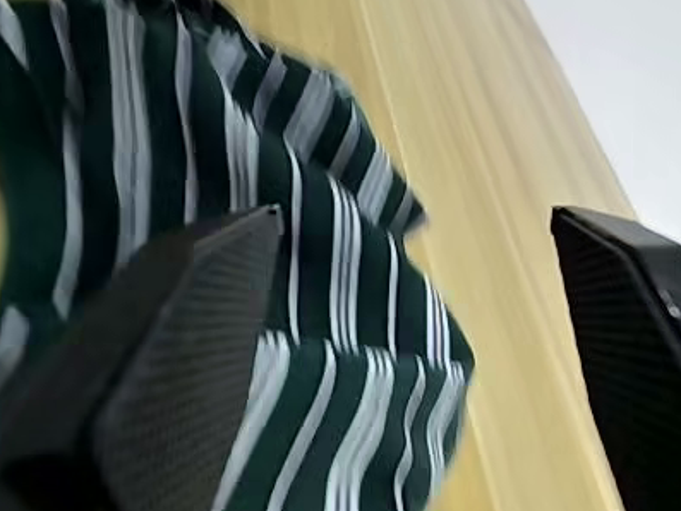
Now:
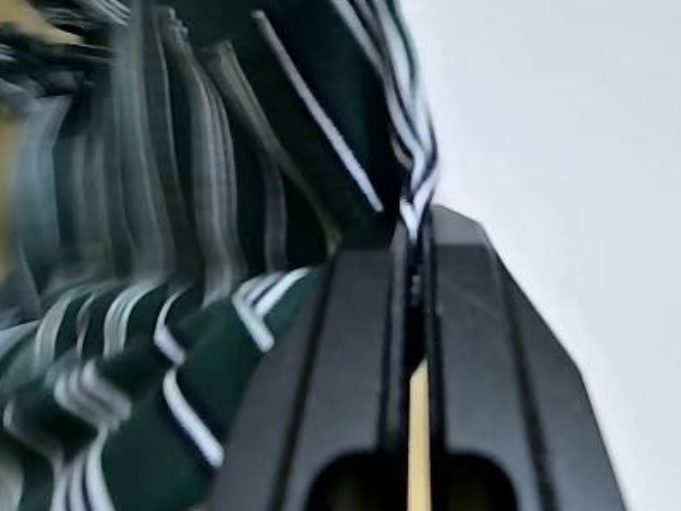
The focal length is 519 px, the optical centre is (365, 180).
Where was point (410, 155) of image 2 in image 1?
moved
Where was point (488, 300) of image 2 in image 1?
on the gripper
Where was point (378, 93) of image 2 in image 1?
moved
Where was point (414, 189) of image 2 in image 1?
moved
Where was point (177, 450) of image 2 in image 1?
on the gripper
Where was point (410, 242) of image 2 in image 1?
on the gripper
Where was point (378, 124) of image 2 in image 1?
moved
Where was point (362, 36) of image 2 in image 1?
moved
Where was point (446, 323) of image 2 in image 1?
on the gripper
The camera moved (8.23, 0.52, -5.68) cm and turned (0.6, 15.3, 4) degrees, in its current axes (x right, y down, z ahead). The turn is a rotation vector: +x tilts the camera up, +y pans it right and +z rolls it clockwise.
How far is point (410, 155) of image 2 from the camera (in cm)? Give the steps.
Same point in image 1: it moved, so can't triangulate
Depth by eye ~ 9.3 cm
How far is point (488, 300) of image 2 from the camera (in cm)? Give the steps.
Same point in image 1: it moves with the camera, so can't triangulate
Depth by eye ~ 6.6 cm
